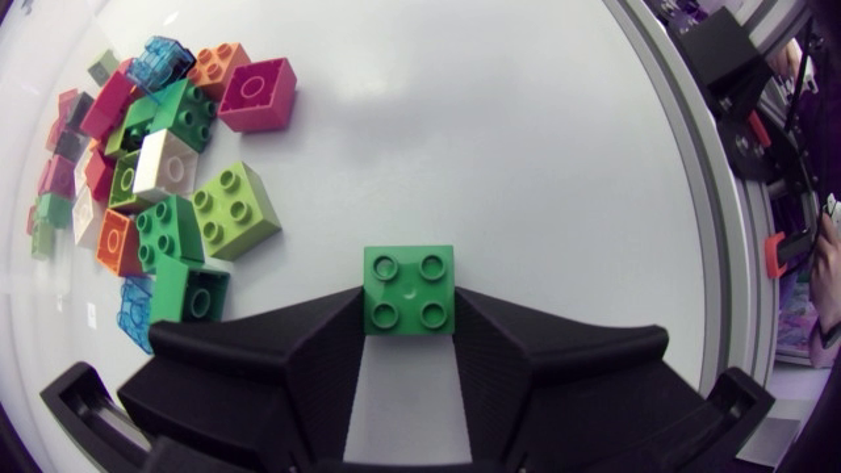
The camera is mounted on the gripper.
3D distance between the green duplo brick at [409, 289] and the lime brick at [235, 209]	7.7 cm
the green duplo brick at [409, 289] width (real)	3.2 cm
